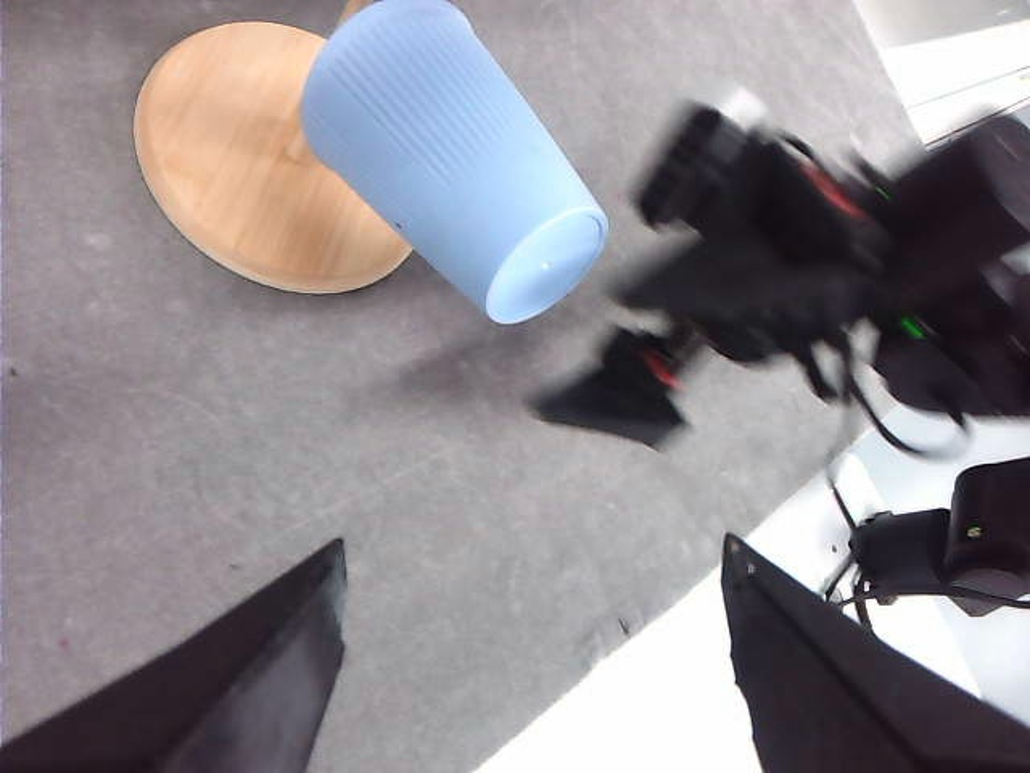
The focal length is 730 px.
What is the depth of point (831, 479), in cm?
57.2
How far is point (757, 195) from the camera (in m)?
0.30
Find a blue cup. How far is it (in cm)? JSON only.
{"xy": [416, 116], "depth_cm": 26.2}
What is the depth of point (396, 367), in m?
0.40
